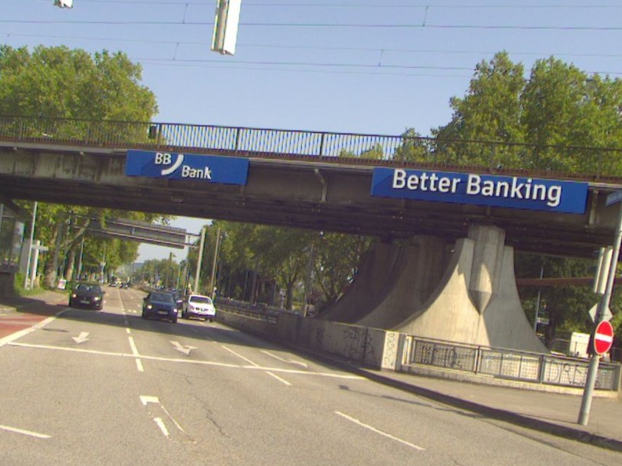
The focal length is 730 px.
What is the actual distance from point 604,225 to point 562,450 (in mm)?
13473

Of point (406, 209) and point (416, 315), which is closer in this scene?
point (416, 315)

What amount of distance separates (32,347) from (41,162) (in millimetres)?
16079

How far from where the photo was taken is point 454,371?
19.4m

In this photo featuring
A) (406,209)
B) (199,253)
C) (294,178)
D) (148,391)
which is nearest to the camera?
(148,391)

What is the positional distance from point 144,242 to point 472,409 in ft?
195

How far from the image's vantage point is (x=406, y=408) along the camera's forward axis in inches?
539

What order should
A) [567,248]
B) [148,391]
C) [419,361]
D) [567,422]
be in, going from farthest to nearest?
1. [567,248]
2. [419,361]
3. [567,422]
4. [148,391]

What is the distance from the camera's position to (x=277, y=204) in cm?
2995

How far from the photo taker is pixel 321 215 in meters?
29.8

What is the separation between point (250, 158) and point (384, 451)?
18.2 meters

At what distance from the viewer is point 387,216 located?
26.9 m

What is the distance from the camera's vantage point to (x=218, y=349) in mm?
23047

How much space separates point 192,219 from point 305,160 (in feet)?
39.2

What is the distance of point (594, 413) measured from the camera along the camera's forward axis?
1541 cm

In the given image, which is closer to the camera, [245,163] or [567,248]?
[245,163]

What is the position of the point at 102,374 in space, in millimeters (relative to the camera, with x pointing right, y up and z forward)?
(-3698, -2421, 12886)

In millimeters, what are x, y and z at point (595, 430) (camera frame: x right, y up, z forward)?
(4917, -3264, 12141)

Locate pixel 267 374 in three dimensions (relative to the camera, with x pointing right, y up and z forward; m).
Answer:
(-1.00, -3.18, 16.79)

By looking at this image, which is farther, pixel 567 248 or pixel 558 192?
pixel 567 248

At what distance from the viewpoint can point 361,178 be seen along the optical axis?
83.2ft

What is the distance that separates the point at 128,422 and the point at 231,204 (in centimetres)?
2108

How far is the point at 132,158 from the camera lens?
27.5 meters
